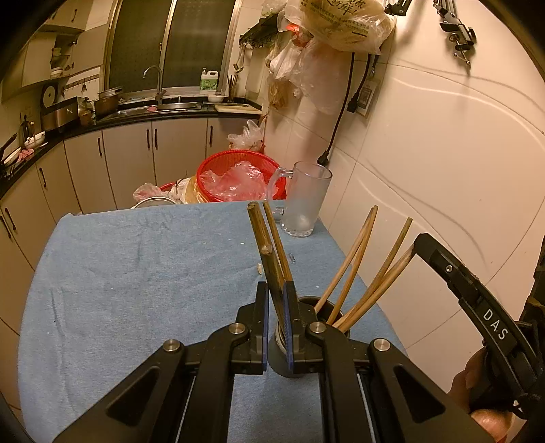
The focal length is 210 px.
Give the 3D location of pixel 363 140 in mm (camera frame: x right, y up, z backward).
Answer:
(243, 246, -475)

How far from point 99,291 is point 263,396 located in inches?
12.01

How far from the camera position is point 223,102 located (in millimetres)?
1424

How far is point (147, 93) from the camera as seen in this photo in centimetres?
127.1

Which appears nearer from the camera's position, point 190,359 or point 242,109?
point 190,359

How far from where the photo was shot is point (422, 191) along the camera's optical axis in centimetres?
33.7

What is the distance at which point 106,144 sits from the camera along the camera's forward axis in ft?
3.126

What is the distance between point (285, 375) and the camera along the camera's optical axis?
0.229m

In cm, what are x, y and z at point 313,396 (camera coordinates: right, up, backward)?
(5.7, -21.9, -21.4)

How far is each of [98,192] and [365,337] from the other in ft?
5.705

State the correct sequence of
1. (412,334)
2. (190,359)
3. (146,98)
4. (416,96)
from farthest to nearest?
(146,98), (412,334), (416,96), (190,359)

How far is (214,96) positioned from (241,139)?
63.5 centimetres

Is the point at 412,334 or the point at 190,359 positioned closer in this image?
the point at 190,359

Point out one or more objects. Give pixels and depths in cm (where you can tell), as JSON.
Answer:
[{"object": "red basket", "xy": [238, 170], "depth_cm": 67.3}, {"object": "frosted glass mug", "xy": [305, 201]}, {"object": "wall", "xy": [443, 170], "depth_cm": 28.2}, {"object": "blue cloth", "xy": [136, 273], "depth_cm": 30.4}, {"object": "grey cup", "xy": [278, 362], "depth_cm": 21.8}]

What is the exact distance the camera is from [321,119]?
633mm

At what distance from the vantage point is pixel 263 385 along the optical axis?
0.219 meters

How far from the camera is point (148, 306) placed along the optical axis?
0.874 feet

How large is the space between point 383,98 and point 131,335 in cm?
68.8
